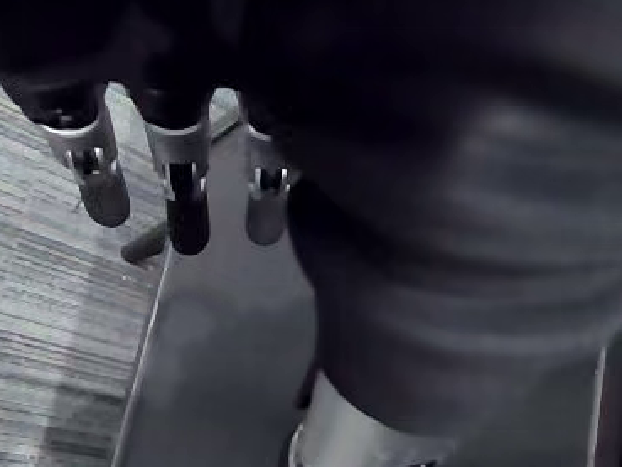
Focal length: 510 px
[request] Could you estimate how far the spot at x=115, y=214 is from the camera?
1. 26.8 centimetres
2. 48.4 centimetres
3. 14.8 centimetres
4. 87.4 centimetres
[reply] 3
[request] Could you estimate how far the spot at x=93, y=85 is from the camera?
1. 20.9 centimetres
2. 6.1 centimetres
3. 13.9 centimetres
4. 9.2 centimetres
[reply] 4
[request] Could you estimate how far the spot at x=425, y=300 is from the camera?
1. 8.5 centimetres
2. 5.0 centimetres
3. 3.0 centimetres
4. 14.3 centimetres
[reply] 1
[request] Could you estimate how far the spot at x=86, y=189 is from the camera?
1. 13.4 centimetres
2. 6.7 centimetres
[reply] 1
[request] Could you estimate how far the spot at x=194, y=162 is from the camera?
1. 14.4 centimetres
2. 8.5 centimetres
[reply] 1
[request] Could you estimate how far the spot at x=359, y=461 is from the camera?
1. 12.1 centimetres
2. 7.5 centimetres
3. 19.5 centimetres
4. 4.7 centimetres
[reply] 1
